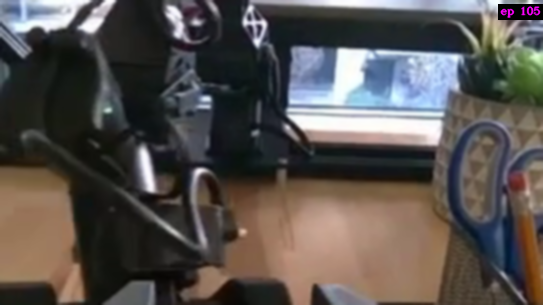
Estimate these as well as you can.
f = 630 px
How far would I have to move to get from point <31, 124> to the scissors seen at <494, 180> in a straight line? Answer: About 26 centimeters
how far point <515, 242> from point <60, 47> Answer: About 26 centimeters
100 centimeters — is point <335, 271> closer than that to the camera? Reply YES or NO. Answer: YES
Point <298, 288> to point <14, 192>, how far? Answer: About 32 centimeters
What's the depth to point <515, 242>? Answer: About 35 centimeters
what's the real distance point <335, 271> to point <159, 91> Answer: About 26 centimeters
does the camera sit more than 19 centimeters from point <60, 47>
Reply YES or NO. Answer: YES
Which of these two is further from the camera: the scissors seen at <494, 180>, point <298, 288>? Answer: Point <298, 288>
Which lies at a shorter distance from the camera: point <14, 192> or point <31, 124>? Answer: Point <31, 124>
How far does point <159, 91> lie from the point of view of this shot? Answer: About 33 centimeters
